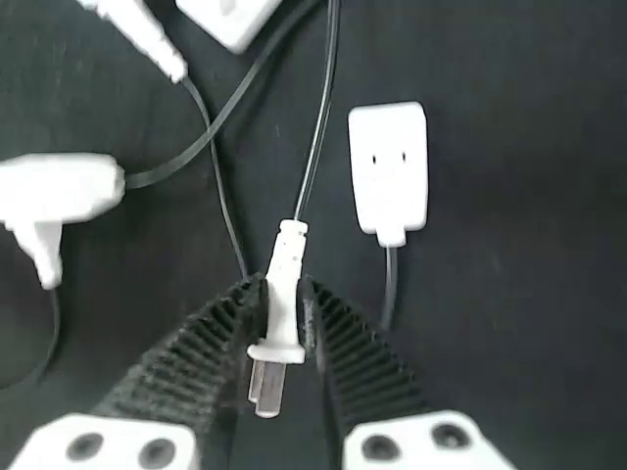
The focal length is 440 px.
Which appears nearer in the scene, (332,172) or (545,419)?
(332,172)

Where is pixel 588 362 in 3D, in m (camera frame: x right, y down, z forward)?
(0.136, 0.065, 0.217)

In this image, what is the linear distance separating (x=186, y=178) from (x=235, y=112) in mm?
39

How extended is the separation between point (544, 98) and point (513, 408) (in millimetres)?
151

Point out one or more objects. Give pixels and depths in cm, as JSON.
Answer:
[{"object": "two-prong plug", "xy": [278, 313], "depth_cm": 12.4}, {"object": "outlet socket", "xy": [389, 171], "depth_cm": 18.1}]

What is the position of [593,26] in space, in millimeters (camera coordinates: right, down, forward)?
(115, -82, 179)

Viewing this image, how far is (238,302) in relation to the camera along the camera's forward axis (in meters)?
0.12

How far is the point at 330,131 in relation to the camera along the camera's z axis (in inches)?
7.78

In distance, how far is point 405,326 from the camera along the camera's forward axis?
219 millimetres

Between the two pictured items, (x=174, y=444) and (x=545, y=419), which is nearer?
(x=174, y=444)

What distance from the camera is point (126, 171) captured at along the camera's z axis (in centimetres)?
20.9

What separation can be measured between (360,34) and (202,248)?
0.12m

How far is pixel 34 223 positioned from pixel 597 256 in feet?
0.83

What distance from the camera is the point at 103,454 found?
7.1 centimetres

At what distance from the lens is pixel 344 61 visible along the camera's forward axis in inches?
7.47

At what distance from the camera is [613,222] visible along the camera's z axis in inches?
7.82

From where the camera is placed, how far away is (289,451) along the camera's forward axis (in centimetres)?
24.2

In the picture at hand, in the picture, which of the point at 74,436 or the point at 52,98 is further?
the point at 52,98
